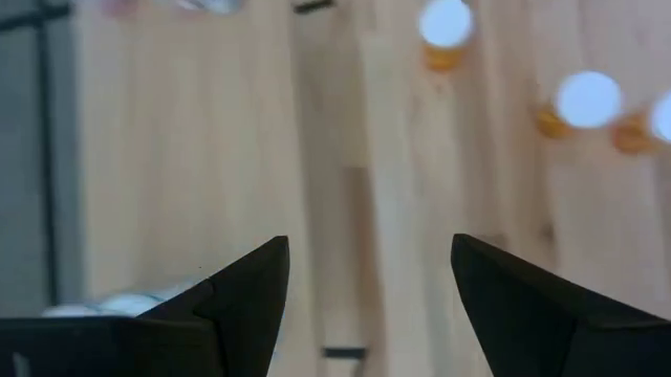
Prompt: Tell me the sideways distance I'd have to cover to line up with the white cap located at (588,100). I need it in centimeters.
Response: right by 19.1

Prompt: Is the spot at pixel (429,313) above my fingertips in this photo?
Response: no

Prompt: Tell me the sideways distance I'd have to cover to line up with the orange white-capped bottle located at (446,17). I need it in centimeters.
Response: right by 8.4

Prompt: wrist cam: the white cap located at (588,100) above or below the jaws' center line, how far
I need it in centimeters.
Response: up by 3.3

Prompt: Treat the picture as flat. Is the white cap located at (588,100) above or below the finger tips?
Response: above

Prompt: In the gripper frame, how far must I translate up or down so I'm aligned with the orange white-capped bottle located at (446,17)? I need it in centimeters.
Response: up by 10.0

